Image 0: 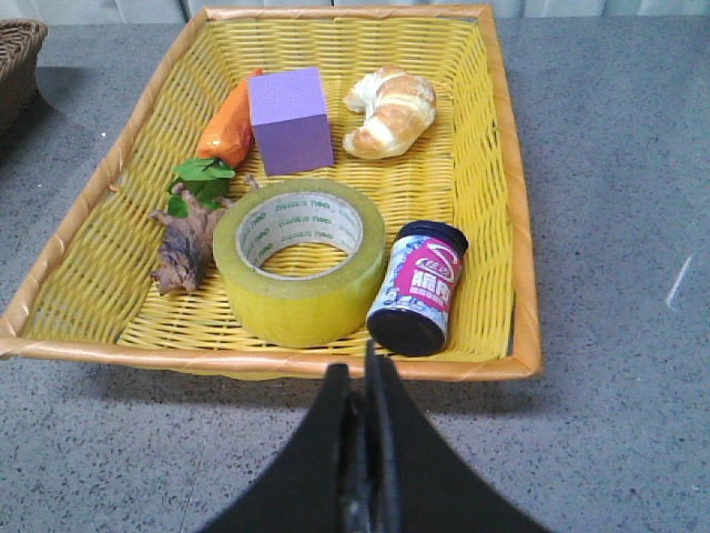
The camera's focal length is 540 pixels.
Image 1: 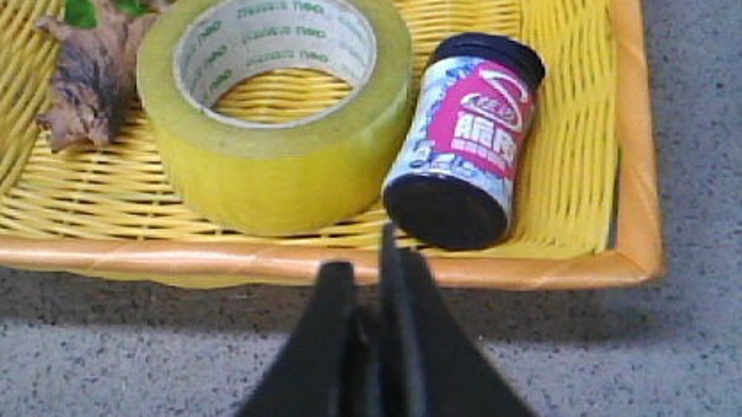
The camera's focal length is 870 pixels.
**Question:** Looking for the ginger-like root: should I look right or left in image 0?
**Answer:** Left.

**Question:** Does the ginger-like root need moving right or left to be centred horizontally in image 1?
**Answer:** Right.

